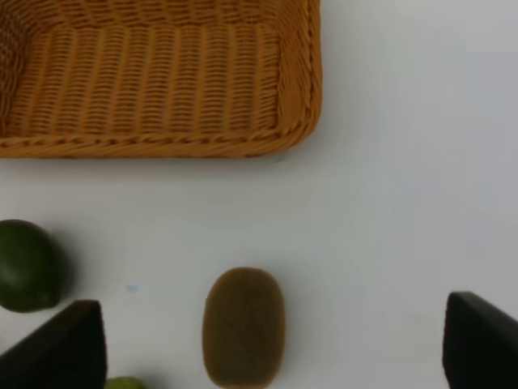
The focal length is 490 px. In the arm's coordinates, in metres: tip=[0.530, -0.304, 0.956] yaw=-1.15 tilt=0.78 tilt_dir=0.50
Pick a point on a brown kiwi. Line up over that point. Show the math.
Brown kiwi: pixel (244, 320)
Going straight down, the gripper lands at: (293, 369)
Offset right in the picture ≈ -0.030 m
Offset up in the picture ≈ 0.026 m
Picture right, in the arm's axes = (cos(yaw), sin(yaw)) = (cos(-1.15), sin(-1.15)) = (0.408, -0.913)
Picture up, in the arm's axes = (-sin(yaw), cos(yaw)) = (0.913, 0.408)
Move = offset right · picture right + offset up · picture up = -0.030 · (0.408, -0.913) + 0.026 · (0.913, 0.408) = (0.011, 0.038) m
Goal = tip + move = (0.530, -0.304) + (0.011, 0.038) = (0.541, -0.266) m
Length of the move = √(0.011² + 0.038²) = 0.040 m
Lined up before the move (within 0.02 m)? 0.040 ≥ 0.02, so no
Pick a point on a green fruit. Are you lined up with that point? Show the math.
Green fruit: pixel (33, 273)
Going straight down, the gripper lands at: (293, 369)
Offset right in the picture ≈ -0.170 m
Offset up in the picture ≈ 0.061 m
Picture right, in the arm's axes = (cos(yaw), sin(yaw)) = (cos(-1.15), sin(-1.15)) = (0.408, -0.913)
Picture up, in the arm's axes = (-sin(yaw), cos(yaw)) = (0.913, 0.408)
Move = offset right · picture right + offset up · picture up = -0.170 · (0.408, -0.913) + 0.061 · (0.913, 0.408) = (-0.014, 0.180) m
Goal = tip + move = (0.530, -0.304) + (-0.014, 0.180) = (0.516, -0.124) m
Length of the move = √((-0.014)² + 0.180²) = 0.181 m
Lined up (within 0.02 m)? 0.181 ≥ 0.02, so no
